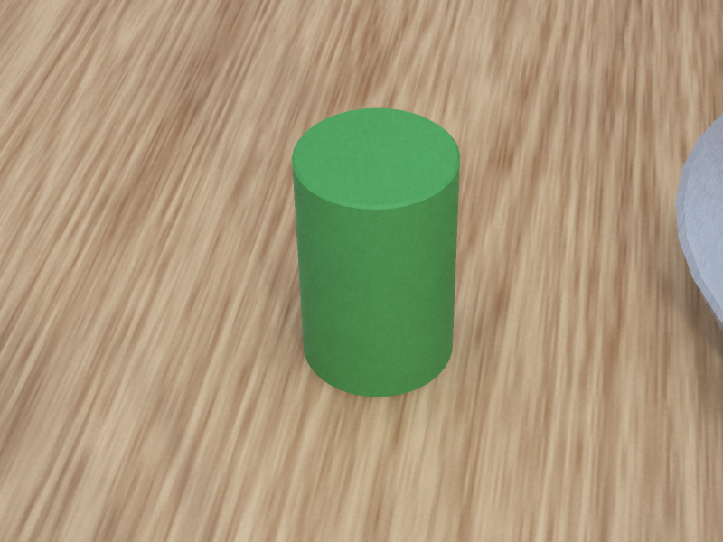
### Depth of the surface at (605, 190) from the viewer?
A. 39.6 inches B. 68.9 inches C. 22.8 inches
C. 22.8 inches

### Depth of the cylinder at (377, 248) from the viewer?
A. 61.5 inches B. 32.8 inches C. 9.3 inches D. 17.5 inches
D. 17.5 inches

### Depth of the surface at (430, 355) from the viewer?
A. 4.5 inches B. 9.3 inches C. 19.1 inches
C. 19.1 inches

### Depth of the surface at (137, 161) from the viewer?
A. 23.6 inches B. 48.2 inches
A. 23.6 inches

